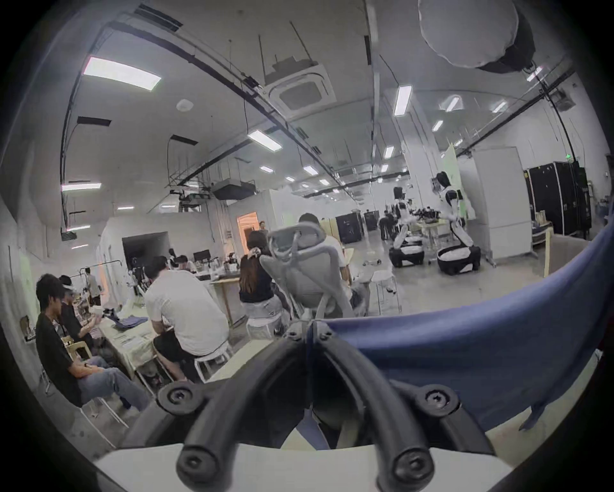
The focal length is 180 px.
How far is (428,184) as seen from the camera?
14.615ft

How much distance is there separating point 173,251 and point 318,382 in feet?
20.152

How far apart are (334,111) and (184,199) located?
6.384m

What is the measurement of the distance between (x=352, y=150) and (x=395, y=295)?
275.79 inches

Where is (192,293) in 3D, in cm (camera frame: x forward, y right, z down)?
(101.8, -75.2, 30.9)

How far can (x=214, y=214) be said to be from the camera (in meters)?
6.908

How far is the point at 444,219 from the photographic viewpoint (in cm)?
212.0

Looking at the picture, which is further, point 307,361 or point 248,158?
point 248,158

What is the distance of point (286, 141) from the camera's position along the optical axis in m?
5.883

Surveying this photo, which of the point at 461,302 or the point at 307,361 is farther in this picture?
the point at 461,302

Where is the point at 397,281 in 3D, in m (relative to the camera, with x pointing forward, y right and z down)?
(2.653, 1.444, 0.555)

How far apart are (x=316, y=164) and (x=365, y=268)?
5.389 m

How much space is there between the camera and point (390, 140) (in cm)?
551.8

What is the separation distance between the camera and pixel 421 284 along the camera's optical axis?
2.278 metres

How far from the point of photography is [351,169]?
7.511 meters

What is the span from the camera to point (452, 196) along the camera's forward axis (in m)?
1.981

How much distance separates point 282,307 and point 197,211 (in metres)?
6.935

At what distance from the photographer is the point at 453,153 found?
2272 mm

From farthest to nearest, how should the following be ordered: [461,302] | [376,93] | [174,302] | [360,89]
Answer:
1. [360,89]
2. [376,93]
3. [461,302]
4. [174,302]

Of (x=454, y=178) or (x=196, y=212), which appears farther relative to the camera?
(x=196, y=212)

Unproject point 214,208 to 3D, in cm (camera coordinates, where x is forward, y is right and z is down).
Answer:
(687.5, -387.0, -159.5)

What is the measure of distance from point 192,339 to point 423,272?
3.199 m

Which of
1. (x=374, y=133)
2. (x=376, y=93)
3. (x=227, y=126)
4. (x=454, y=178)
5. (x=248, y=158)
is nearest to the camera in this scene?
(x=454, y=178)
